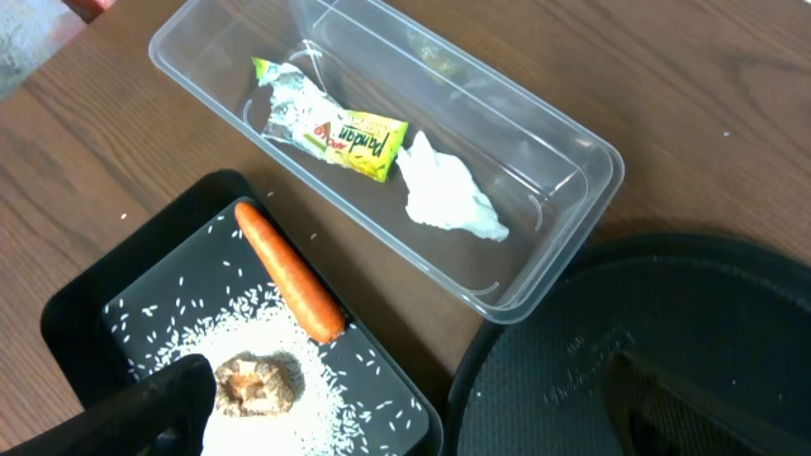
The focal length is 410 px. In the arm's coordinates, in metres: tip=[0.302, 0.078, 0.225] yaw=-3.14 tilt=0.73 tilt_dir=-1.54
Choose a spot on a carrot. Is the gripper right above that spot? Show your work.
Carrot: at (319, 317)
Going straight down, the gripper lands at: (414, 351)
Gap right in the image: about -0.070 m
Gap up in the image: about 0.024 m
Image right, in the arm's axes = (cos(yaw), sin(yaw)) = (cos(-3.14), sin(-3.14)) = (-1.000, -0.002)
Image up, in the arm's axes = (-sin(yaw), cos(yaw)) = (0.002, -1.000)
Move = gap right * image right + gap up * image up = -0.070 * (-1.000, -0.002) + 0.024 * (0.002, -1.000) = (0.070, -0.024) m
Target = tip + move = (0.302, 0.078) + (0.070, -0.024) = (0.372, 0.054) m
Distance to move = sqrt(0.070^2 + (-0.024)^2) = 0.074 m
Lined up (within 0.02 m)? 0.074 >= 0.02, so no
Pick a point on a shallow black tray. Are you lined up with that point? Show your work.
Shallow black tray: at (91, 356)
Going straight down, the gripper lands at: (414, 351)
Gap right in the image: about -0.255 m
Gap up in the image: about -0.008 m
Image right, in the arm's axes = (cos(yaw), sin(yaw)) = (cos(-3.14), sin(-3.14)) = (-1.000, -0.002)
Image up, in the arm's axes = (-sin(yaw), cos(yaw)) = (0.002, -1.000)
Move = gap right * image right + gap up * image up = -0.255 * (-1.000, -0.002) + (-0.008) * (0.002, -1.000) = (0.255, 0.009) m
Target = tip + move = (0.302, 0.078) + (0.255, 0.009) = (0.557, 0.087) m
Distance to move = sqrt(0.255^2 + 0.009^2) = 0.255 m
Lined up (within 0.02 m)? 0.255 >= 0.02, so no
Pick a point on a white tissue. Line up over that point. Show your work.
White tissue: at (449, 204)
Going straight down, the gripper lands at: (414, 351)
Gap right in the image: about 0.027 m
Gap up in the image: about 0.109 m
Image right, in the arm's axes = (cos(yaw), sin(yaw)) = (cos(-3.14), sin(-3.14)) = (-1.000, -0.002)
Image up, in the arm's axes = (-sin(yaw), cos(yaw)) = (0.002, -1.000)
Move = gap right * image right + gap up * image up = 0.027 * (-1.000, -0.002) + 0.109 * (0.002, -1.000) = (-0.027, -0.109) m
Target = tip + move = (0.302, 0.078) + (-0.027, -0.109) = (0.275, -0.031) m
Distance to move = sqrt((-0.027)^2 + (-0.109)^2) = 0.112 m
Lined up before moving (within 0.02 m)? 0.112 >= 0.02, so no
